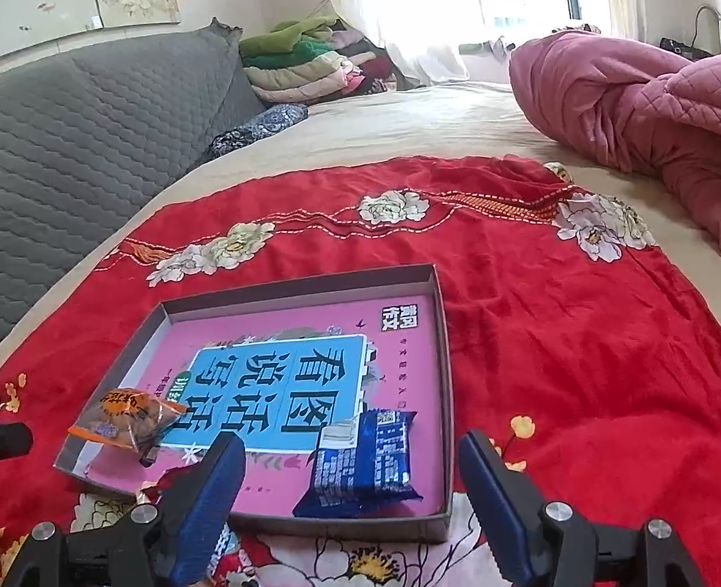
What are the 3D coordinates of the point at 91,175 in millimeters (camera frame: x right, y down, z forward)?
(-700, -337, 774)

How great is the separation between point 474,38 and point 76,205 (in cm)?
268.0

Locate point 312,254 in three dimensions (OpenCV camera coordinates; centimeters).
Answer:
(-5.6, -4.6, 43.2)

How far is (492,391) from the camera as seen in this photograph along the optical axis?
238 millimetres

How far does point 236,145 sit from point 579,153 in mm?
1058

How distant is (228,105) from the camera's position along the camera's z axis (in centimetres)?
141.5

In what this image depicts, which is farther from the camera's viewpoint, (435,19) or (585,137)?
(435,19)

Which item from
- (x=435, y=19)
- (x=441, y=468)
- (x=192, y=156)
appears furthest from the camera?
(x=435, y=19)

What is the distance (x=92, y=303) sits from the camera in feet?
1.569

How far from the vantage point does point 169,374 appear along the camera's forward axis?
0.324 m

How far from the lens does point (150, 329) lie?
365mm

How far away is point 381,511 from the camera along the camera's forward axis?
172mm

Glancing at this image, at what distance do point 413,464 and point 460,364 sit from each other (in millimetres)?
88

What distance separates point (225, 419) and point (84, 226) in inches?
31.63

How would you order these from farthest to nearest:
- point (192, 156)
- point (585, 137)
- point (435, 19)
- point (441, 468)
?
point (435, 19) > point (192, 156) > point (585, 137) > point (441, 468)

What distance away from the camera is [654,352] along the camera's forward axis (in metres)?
0.226

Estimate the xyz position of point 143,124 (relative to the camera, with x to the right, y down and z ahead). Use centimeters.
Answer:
(-67.5, -55.7, 96.6)

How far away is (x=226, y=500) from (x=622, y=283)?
14.75 inches

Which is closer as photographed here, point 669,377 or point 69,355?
point 669,377

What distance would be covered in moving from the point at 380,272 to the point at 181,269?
12.54 inches

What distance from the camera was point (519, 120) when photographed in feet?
2.785

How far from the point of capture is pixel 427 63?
7.152 feet

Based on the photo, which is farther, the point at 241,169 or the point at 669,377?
the point at 241,169
